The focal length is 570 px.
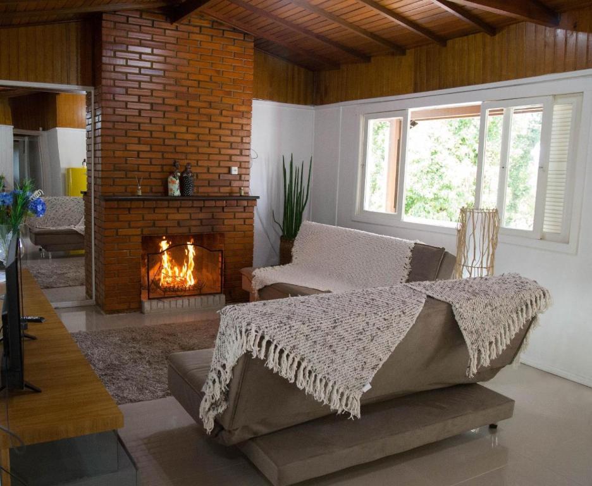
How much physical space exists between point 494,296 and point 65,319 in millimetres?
3890

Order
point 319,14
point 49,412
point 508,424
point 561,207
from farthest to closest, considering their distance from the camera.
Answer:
point 319,14 → point 561,207 → point 508,424 → point 49,412

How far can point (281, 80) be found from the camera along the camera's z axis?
6.36 metres

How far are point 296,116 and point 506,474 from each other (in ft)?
15.4

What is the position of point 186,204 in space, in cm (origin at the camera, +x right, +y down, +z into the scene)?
(-106, -38, 552)

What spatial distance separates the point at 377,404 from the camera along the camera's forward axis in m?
2.78

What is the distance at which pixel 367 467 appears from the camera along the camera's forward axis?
270 centimetres

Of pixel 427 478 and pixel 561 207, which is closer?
pixel 427 478

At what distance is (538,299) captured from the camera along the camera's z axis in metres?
2.79

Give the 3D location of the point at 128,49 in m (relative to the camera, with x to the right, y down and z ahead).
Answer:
(-1.50, -1.73, 5.10)

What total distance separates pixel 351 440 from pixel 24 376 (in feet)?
4.44

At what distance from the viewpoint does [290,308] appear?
232cm

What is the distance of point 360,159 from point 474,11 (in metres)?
2.05

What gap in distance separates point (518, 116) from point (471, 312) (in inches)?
95.2

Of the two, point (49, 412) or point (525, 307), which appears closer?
point (49, 412)

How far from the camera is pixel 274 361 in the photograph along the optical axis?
2182 millimetres

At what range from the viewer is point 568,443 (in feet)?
9.95

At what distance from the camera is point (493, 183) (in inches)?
182

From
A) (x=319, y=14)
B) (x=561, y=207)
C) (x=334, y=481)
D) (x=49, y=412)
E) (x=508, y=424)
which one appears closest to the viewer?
(x=49, y=412)

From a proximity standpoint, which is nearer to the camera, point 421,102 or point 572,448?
point 572,448

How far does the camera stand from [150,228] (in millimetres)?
5398

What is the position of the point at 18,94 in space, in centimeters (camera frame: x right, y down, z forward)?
(-243, -130, 500)

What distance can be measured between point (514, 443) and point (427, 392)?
0.55 metres
